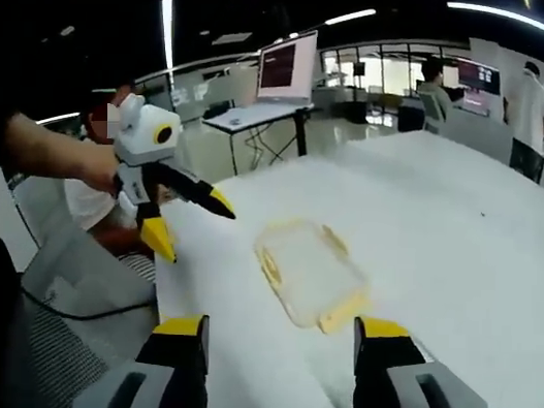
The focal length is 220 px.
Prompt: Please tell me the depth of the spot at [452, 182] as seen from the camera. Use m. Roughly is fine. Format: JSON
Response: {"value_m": 0.42}

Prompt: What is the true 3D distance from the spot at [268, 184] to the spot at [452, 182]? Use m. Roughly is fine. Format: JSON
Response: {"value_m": 0.48}

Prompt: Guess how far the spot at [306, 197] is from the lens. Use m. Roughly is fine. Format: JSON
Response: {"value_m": 0.44}

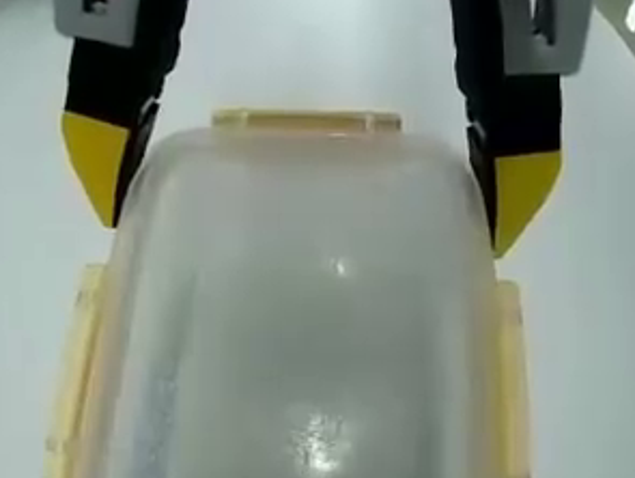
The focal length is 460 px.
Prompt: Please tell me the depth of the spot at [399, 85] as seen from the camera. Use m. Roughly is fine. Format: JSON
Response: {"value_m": 0.27}

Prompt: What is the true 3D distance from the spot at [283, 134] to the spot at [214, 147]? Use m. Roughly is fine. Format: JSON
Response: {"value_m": 0.02}

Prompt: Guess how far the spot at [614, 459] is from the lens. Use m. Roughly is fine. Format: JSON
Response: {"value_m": 0.15}

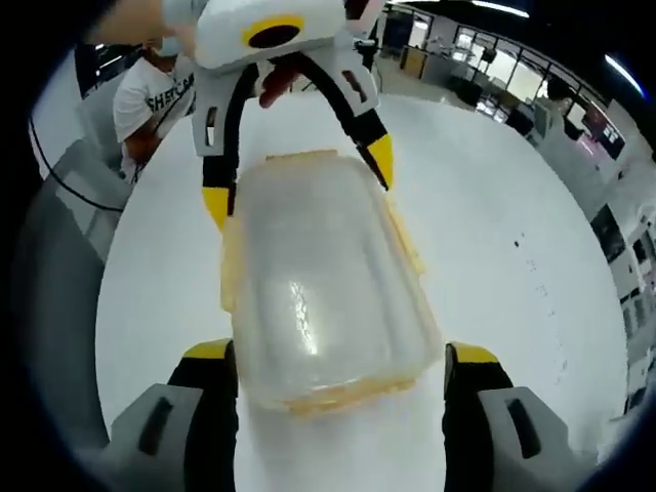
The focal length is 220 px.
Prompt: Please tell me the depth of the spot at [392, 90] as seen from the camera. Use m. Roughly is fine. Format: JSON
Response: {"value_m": 2.62}

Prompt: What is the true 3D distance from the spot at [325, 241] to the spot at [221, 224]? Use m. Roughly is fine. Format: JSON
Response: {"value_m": 0.08}

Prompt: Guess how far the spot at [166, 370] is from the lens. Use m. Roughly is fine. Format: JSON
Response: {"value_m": 0.13}

